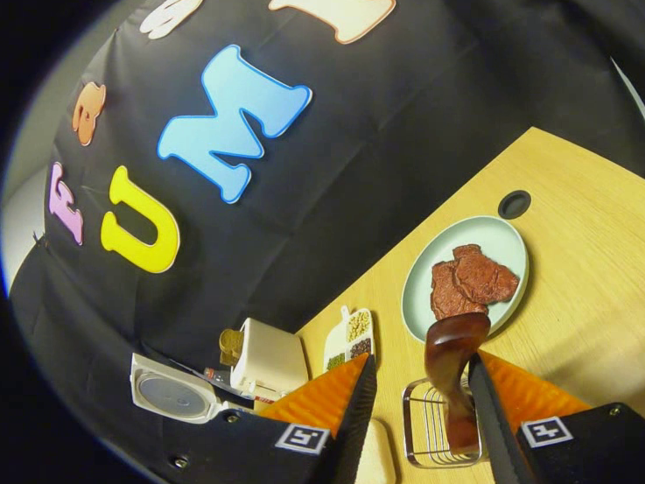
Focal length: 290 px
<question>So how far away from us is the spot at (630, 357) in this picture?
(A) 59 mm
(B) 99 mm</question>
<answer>B</answer>
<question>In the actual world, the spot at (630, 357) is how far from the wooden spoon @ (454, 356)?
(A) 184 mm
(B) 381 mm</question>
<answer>A</answer>
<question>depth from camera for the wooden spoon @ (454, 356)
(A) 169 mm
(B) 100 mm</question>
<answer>B</answer>
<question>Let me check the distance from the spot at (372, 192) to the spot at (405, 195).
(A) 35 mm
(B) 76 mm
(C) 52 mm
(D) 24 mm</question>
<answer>B</answer>
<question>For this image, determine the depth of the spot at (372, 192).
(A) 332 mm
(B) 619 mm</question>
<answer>B</answer>
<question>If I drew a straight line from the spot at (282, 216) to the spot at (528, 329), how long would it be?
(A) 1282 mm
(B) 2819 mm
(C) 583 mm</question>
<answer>C</answer>
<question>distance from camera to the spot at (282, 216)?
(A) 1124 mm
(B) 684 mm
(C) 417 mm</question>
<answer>B</answer>
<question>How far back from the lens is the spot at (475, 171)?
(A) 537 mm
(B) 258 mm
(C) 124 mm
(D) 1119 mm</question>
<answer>A</answer>
